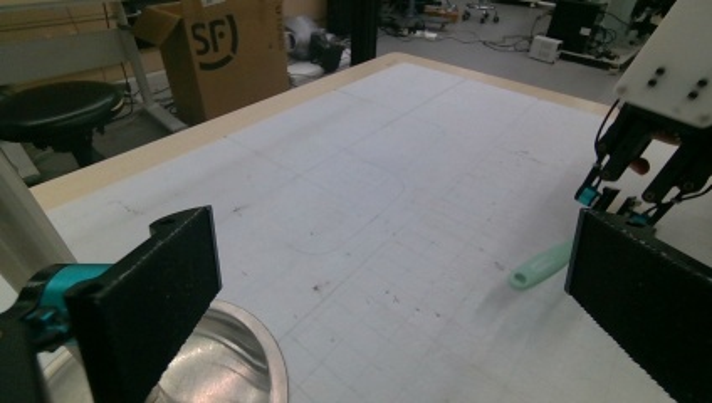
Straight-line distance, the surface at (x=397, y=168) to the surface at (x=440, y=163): 5.4 cm.
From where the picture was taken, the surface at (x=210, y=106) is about 165.2 cm away.
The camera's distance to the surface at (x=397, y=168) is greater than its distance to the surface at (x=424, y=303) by 14.4 cm.
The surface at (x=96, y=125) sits 98.3 cm from the camera.
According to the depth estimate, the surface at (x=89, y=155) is 104.1 cm from the camera.
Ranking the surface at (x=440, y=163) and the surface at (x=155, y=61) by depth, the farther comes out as the surface at (x=155, y=61).
